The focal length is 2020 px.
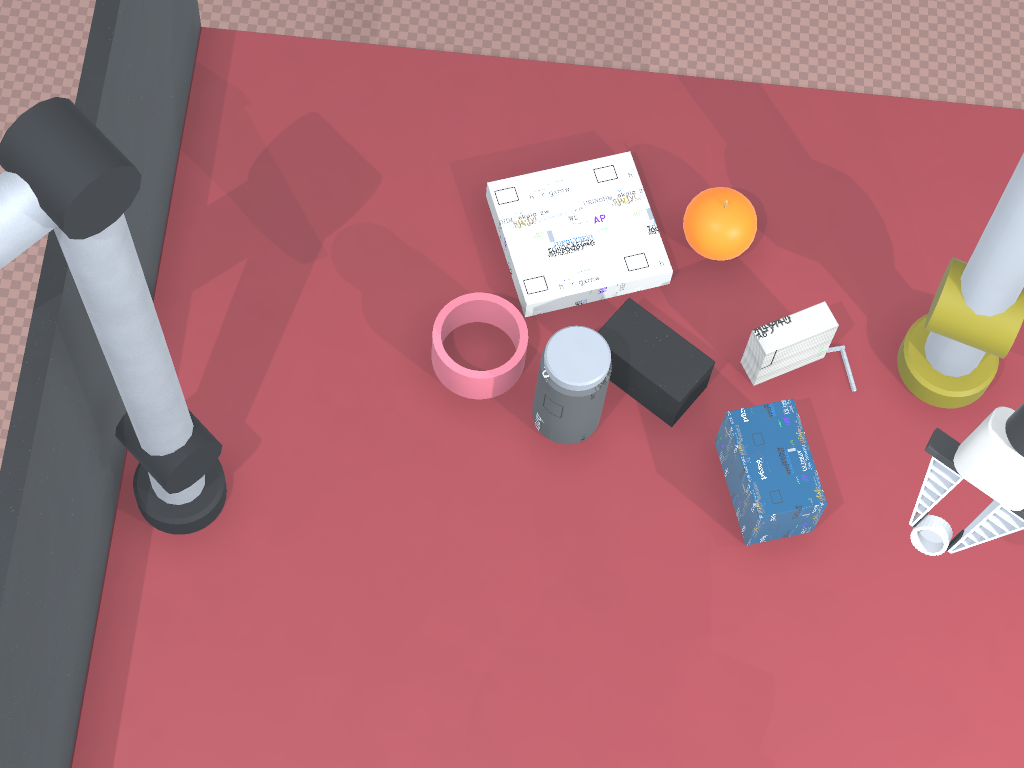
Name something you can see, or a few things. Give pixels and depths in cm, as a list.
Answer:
- hex key [845, 363]: 199.4 cm

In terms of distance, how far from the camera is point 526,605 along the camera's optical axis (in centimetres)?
187.4

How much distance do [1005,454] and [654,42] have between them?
1.754 metres

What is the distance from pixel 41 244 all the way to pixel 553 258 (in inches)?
45.26

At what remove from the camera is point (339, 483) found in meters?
1.914

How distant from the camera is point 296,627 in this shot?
1.852m

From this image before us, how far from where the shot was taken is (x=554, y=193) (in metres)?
2.028

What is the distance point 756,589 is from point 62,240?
0.795m

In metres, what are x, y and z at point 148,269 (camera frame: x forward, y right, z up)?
(1.957, -0.353, 0.111)

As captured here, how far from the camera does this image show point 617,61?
121.29 inches

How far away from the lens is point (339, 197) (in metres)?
2.044

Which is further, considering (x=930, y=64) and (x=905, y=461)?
(x=930, y=64)

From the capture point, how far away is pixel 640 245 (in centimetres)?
200.8

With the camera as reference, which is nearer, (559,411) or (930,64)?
(559,411)

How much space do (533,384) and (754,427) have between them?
22.7 cm

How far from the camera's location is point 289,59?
211.0 centimetres

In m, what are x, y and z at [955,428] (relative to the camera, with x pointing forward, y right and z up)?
(1.975, 0.434, -0.044)
